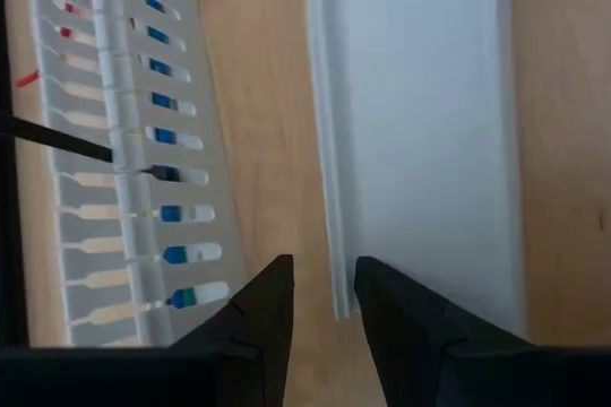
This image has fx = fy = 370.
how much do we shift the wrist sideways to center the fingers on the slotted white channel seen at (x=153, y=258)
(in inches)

left: 2.2 in

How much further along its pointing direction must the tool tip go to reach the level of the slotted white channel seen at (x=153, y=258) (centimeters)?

roughly 0.6 cm

